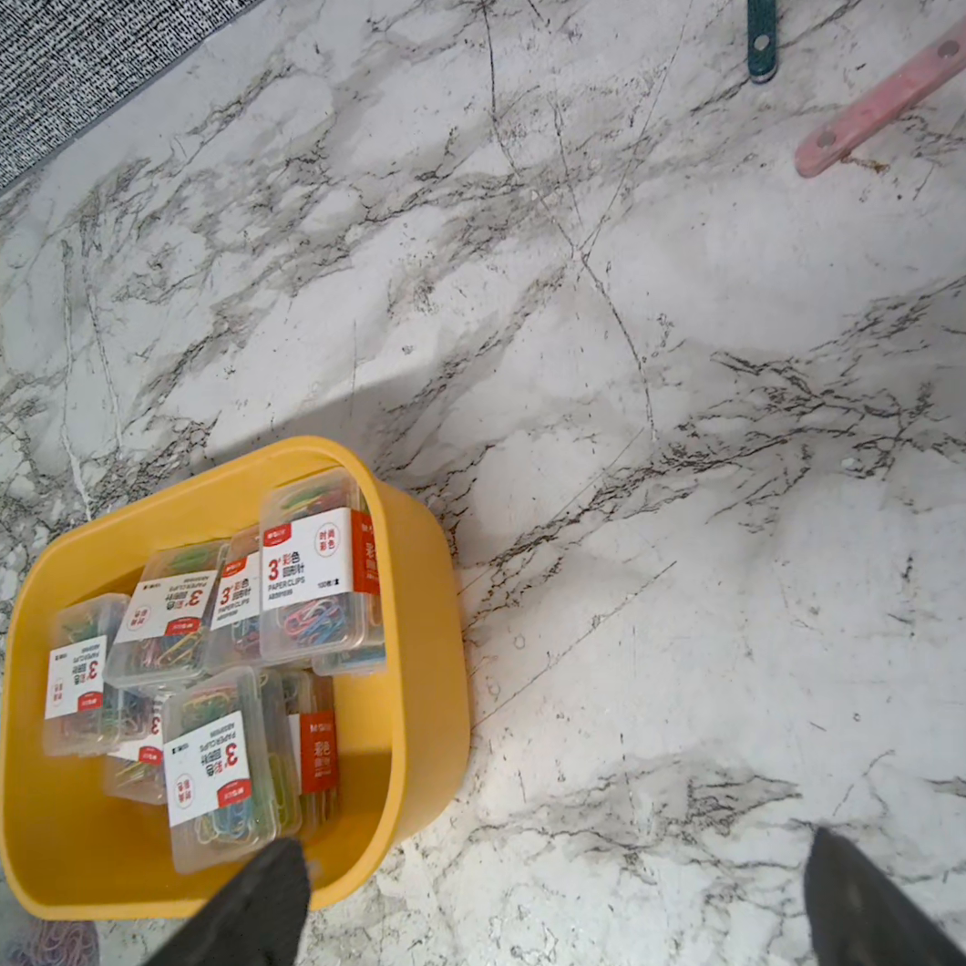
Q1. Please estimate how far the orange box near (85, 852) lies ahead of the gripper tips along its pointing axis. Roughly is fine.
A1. about 14 cm

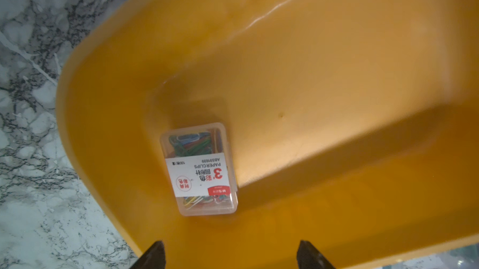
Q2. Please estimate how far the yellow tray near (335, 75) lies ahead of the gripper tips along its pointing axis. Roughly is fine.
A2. about 7 cm

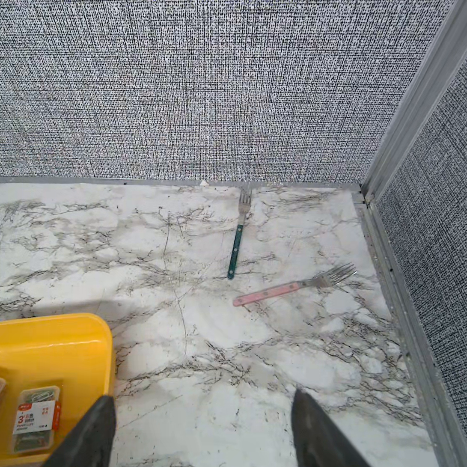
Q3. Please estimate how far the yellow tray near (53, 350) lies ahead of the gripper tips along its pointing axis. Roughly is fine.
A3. about 27 cm

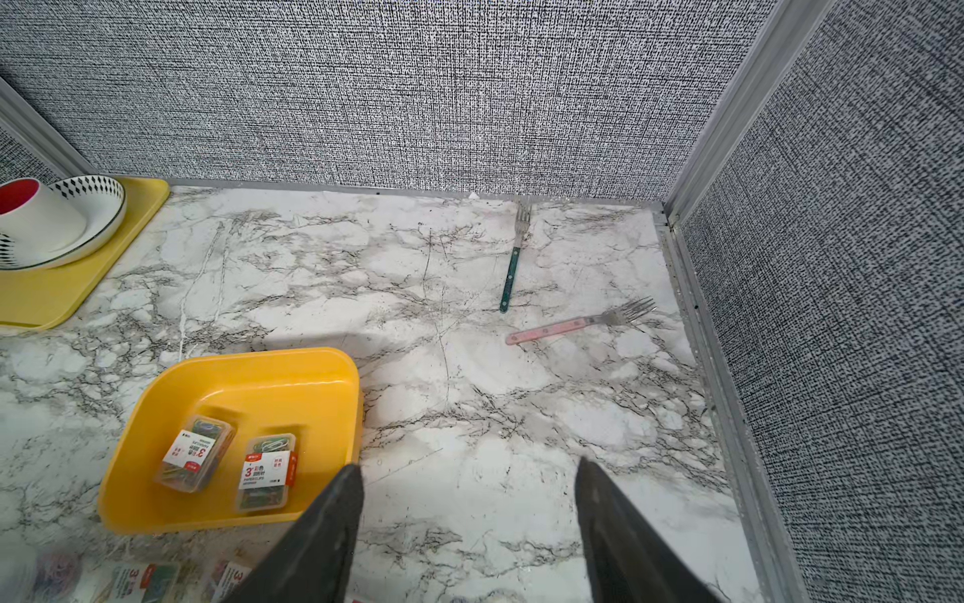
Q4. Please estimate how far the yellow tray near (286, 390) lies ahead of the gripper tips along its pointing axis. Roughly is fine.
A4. about 28 cm

